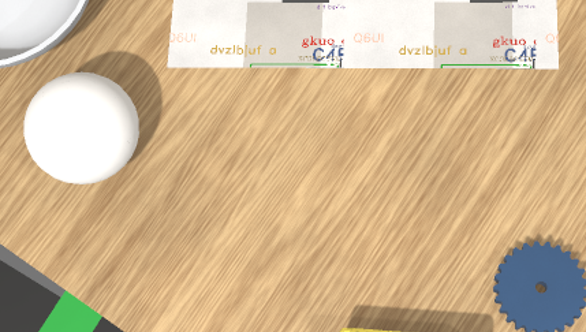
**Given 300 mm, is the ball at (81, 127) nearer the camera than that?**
No.

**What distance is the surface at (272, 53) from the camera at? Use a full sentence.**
From where the picture was taken, the surface at (272, 53) is about 571 mm away.

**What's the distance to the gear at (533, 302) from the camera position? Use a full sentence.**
The depth of the gear at (533, 302) is 508 mm.

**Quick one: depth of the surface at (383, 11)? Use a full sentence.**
The camera sees the surface at (383, 11) at a depth of 570 mm.

